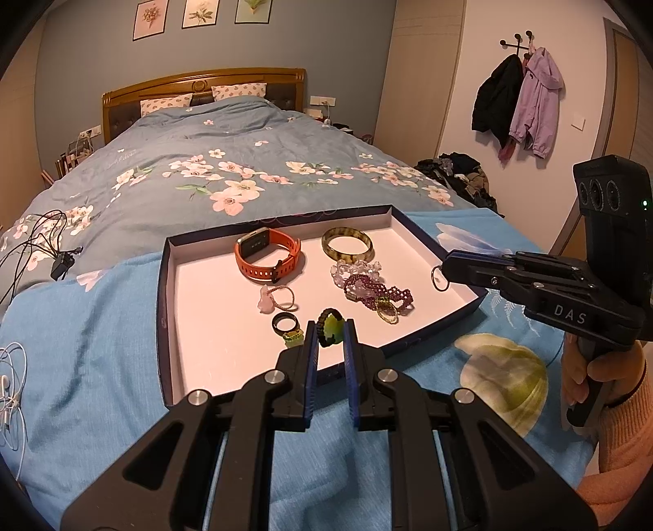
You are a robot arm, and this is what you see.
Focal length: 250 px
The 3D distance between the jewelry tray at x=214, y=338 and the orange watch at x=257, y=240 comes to 11.9 cm.
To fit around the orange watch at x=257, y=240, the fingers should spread 6.7 cm.
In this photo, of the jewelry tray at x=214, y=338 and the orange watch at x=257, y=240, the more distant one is the orange watch.
